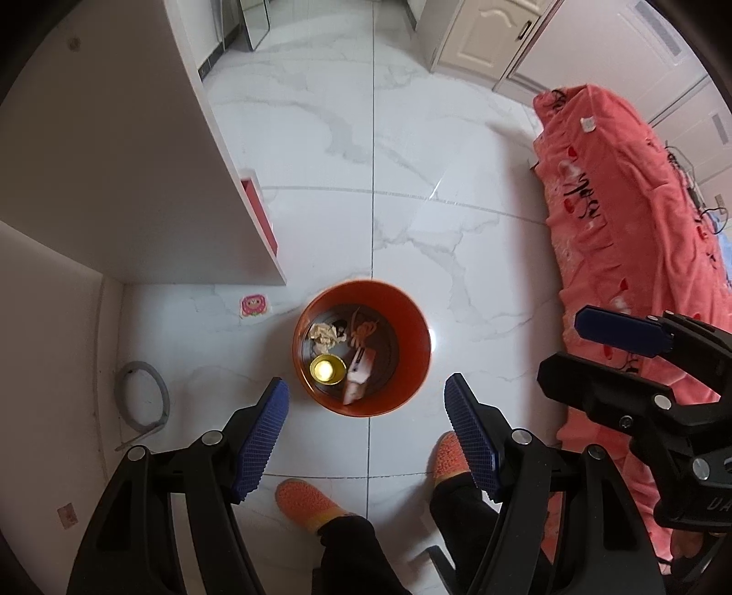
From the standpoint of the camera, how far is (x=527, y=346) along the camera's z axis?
73.8 centimetres

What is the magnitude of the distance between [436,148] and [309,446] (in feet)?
3.21

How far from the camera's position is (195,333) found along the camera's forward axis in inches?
24.75

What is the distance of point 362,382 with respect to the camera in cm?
63.1

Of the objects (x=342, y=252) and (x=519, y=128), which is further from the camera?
(x=519, y=128)

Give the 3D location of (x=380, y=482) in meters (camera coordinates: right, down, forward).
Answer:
(0.044, 0.432, 0.629)

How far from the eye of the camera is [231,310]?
651 mm

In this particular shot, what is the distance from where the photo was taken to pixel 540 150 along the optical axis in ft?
2.42

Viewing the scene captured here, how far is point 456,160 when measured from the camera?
0.81 m

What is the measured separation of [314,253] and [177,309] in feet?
1.32

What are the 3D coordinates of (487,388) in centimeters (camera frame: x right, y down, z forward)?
(33.8, 20.5, 70.3)

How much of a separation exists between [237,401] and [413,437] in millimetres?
450

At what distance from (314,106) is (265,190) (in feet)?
1.33

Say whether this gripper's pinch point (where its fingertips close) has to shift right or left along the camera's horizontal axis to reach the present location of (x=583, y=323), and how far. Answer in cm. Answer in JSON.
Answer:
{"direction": "right", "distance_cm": 11.4}

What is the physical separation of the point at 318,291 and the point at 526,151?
1.03m

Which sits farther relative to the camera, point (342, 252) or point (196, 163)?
point (342, 252)

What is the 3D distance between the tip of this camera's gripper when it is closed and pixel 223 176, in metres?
0.25

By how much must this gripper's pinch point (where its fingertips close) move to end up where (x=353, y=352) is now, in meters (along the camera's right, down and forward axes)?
(-0.024, 0.055, 0.520)

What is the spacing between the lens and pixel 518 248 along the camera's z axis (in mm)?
787

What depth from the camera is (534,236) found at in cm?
80.7

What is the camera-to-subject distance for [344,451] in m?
0.63

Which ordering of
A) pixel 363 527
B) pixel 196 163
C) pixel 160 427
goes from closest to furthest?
1. pixel 196 163
2. pixel 363 527
3. pixel 160 427

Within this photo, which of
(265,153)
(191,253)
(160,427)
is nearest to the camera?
(191,253)

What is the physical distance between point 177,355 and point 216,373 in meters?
0.13

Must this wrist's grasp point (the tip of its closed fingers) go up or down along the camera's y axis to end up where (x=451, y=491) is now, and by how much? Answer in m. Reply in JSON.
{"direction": "down", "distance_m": 0.372}

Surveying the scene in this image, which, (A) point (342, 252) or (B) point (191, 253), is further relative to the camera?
(A) point (342, 252)

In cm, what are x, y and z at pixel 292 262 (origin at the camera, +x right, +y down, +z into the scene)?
(-18.1, -13.1, 69.1)
